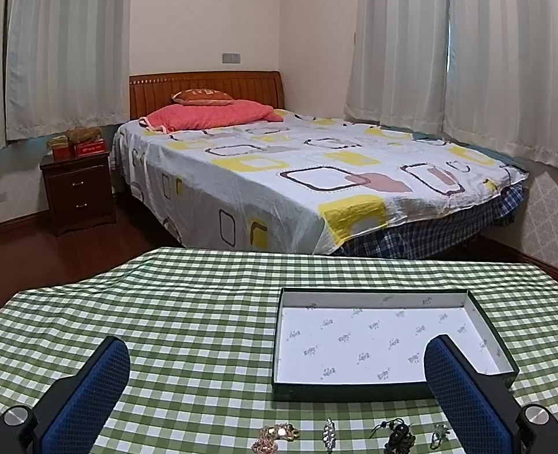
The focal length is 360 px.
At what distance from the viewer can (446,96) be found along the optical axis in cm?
182.0

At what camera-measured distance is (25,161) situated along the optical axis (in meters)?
1.982

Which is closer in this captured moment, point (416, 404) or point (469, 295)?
point (416, 404)

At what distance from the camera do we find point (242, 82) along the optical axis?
281.7cm

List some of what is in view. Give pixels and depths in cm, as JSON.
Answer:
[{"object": "checked counter", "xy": [174, 330], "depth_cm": 51.2}, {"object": "bed", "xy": [307, 174], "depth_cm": 107.4}]

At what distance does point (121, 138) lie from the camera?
2.183 meters

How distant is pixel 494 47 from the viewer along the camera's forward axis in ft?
4.693

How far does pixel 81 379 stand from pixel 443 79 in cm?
218.7

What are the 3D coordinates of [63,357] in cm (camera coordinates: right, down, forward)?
(-31.9, 18.9, 43.1)

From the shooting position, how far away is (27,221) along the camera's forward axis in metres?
2.108

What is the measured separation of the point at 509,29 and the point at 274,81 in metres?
2.084

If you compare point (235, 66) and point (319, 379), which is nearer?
point (319, 379)

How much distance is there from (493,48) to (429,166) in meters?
0.862

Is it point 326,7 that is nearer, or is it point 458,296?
point 458,296

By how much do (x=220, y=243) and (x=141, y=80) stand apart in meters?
1.777

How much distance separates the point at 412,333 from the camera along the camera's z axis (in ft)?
1.653

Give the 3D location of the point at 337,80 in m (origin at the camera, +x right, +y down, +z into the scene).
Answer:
(0.441, -1.121, 2.535)

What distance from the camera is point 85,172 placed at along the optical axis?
1986 millimetres
